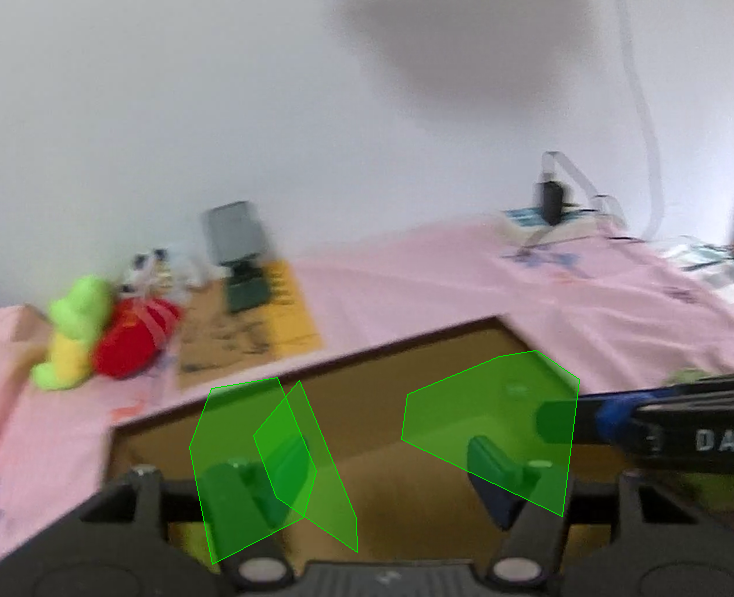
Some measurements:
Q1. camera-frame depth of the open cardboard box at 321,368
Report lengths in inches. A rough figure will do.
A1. 12 in

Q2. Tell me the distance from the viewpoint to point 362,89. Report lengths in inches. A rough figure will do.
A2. 24 in

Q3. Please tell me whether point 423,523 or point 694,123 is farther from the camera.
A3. point 694,123

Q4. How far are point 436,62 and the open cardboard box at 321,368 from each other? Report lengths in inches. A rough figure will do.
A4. 21 in

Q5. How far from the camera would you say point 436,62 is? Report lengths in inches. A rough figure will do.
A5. 24 in

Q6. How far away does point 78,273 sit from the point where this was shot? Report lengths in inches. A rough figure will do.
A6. 23 in

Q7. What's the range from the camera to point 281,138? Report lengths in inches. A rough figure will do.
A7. 24 in

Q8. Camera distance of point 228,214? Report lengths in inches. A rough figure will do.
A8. 23 in

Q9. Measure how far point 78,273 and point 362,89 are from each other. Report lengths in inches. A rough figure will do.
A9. 21 in

